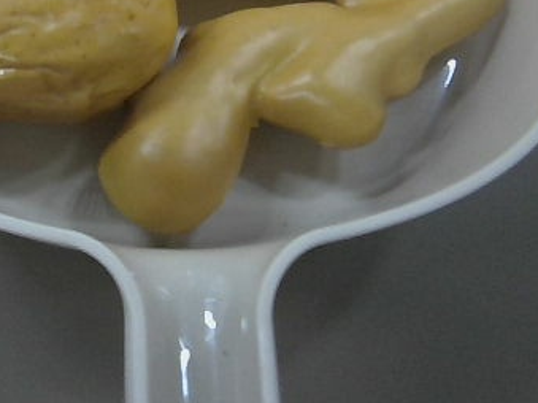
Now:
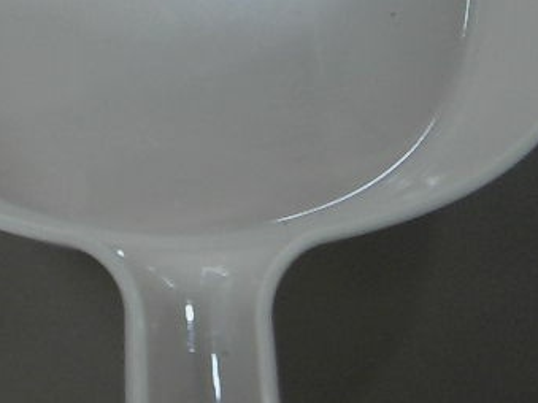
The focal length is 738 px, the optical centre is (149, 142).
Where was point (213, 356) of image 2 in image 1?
moved
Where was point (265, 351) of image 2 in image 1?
moved
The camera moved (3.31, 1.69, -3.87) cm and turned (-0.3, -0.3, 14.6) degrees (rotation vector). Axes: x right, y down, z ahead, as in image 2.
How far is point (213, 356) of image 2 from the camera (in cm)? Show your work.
In image 1: it moved, so can't triangulate
Depth: about 15.7 cm
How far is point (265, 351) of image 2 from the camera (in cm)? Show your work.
In image 1: it moved, so can't triangulate
Depth: about 15.7 cm
